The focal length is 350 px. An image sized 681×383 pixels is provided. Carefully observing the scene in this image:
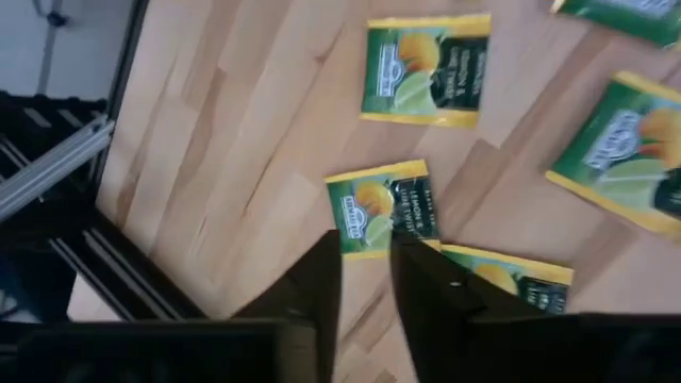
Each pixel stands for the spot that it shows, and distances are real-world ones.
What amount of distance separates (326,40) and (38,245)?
0.357 m

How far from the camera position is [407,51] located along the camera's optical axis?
0.221 meters

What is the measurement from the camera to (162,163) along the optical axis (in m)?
0.338

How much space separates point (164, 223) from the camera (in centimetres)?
35.1

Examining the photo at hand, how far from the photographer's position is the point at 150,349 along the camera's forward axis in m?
0.036

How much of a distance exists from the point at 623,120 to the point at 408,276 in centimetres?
17.5

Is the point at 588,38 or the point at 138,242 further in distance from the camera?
the point at 138,242

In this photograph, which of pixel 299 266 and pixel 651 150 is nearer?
pixel 299 266

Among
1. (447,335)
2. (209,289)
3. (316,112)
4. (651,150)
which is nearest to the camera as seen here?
(447,335)

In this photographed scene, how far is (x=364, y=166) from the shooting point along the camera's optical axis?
0.251 m

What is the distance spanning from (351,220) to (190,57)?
0.657ft

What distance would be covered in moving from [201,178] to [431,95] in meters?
0.216

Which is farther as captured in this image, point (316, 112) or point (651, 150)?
point (316, 112)

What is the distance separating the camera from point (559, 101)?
0.639 ft

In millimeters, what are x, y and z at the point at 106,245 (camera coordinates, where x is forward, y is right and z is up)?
(376, -253, -59)

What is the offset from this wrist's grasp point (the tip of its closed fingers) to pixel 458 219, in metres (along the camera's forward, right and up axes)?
(0.120, 0.068, 0.000)

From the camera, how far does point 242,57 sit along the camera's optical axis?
0.916 ft

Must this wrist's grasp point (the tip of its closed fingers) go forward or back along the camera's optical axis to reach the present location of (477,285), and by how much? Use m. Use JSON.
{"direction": "back", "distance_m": 0.040}

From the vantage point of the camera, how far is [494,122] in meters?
0.211

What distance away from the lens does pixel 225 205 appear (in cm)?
31.3

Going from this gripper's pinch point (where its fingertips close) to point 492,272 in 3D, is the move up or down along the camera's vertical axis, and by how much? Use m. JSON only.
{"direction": "down", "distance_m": 0.034}

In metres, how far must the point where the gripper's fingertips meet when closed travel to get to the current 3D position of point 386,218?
0.141

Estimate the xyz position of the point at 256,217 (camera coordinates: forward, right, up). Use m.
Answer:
(0.300, -0.071, -0.023)

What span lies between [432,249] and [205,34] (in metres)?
0.284

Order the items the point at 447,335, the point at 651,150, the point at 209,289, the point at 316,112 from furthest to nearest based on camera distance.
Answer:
the point at 209,289 > the point at 316,112 > the point at 651,150 > the point at 447,335

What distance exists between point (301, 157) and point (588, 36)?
19.4 centimetres

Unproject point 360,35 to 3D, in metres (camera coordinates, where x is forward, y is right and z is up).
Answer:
(0.236, 0.015, 0.106)
